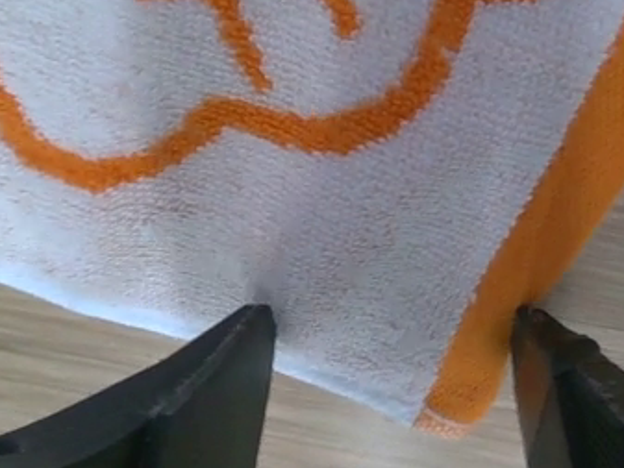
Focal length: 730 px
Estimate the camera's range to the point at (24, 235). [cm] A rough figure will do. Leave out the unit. 16
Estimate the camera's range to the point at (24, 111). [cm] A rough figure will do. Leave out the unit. 14
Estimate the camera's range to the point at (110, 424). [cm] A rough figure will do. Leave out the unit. 9
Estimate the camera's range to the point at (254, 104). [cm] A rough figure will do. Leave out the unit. 13
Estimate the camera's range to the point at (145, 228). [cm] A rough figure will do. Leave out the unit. 15
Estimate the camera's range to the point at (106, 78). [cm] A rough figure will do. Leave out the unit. 13
